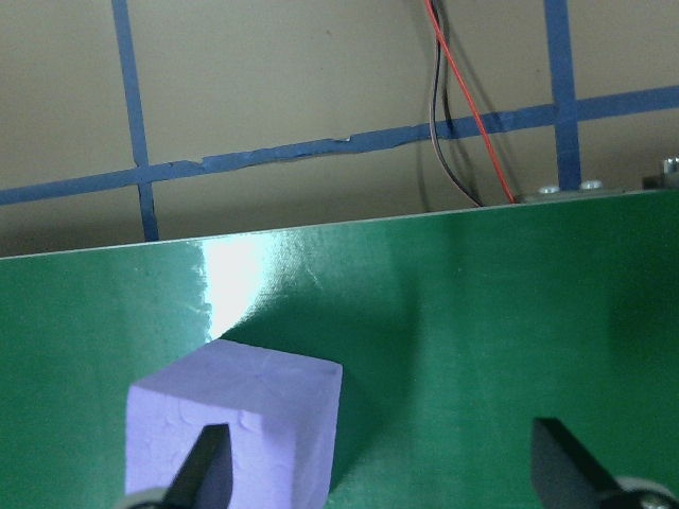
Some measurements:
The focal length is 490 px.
Does the purple block at (239, 428) appear closer to the camera than the point at (54, 37) in this picture?
(A) No (B) Yes
-> B
At what distance from the camera does the point at (271, 395) appear?
(A) 27.0 centimeters (B) 10.9 centimeters (C) 42.4 centimeters (D) 17.2 centimeters
-> D
Estimate the distance from the camera to the point at (38, 126).
(A) 145.0 centimeters (B) 31.5 centimeters (C) 67.6 centimeters (D) 311.1 centimeters
-> B
Estimate the camera's range to the point at (456, 151).
(A) 24.8 centimeters (B) 17.6 centimeters
-> A
Depth reading at the point at (479, 411)?
(A) 2.3 centimeters (B) 4.6 centimeters (C) 19.0 centimeters (D) 9.4 centimeters
-> C
